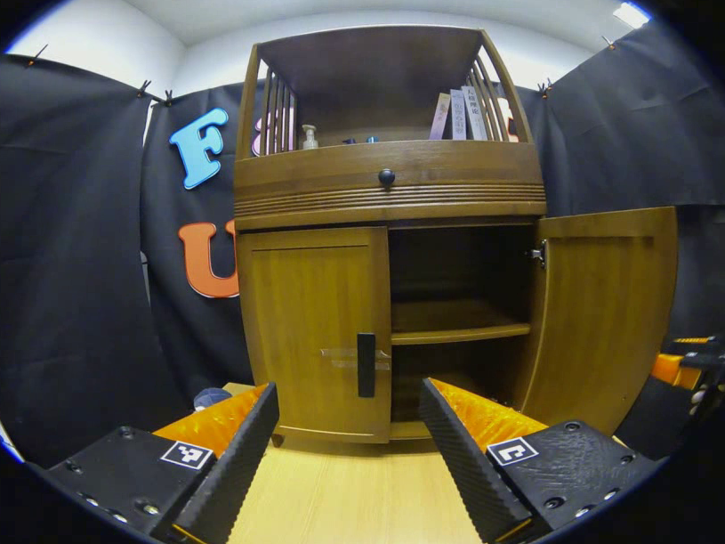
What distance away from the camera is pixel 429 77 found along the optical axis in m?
0.68

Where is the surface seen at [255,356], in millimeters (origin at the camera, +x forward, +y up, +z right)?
(539, -201, -220)

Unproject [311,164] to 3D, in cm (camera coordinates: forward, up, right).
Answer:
(47.5, 22.1, -9.1)

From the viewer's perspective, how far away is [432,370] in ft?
2.67

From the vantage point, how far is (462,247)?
32.14 inches

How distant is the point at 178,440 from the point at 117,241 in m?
1.08

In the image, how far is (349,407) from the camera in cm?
54.0

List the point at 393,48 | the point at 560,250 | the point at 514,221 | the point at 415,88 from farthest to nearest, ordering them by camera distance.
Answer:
the point at 415,88, the point at 393,48, the point at 514,221, the point at 560,250

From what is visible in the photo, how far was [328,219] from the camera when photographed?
477 millimetres

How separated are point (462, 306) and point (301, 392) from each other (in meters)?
0.45

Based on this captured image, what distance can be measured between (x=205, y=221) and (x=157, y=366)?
2.263 feet

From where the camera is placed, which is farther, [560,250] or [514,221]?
[514,221]

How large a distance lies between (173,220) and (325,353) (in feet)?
2.87

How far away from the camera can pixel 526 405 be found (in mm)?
454

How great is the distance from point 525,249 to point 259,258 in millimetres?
519

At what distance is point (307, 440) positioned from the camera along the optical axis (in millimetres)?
653

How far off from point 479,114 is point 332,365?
79.8cm

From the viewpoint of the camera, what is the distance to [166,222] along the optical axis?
2.992 ft

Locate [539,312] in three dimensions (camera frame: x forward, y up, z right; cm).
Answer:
(44.2, -8.5, 32.2)

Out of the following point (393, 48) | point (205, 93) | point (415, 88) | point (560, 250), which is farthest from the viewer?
point (205, 93)

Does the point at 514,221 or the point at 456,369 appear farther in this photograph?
the point at 456,369

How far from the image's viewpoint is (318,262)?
49.7 cm

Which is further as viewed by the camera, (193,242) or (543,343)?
(193,242)
